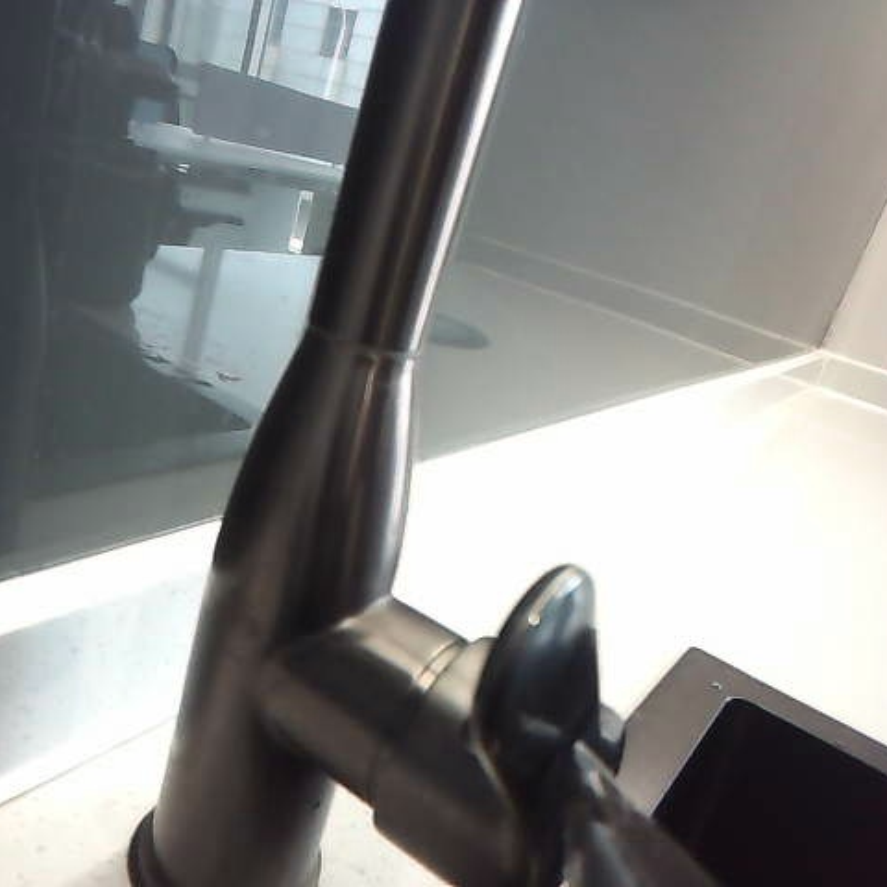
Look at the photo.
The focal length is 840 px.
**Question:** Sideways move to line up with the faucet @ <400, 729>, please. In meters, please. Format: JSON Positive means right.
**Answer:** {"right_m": 0.02}

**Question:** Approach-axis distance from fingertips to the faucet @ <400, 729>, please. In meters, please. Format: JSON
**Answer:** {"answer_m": 0.05}

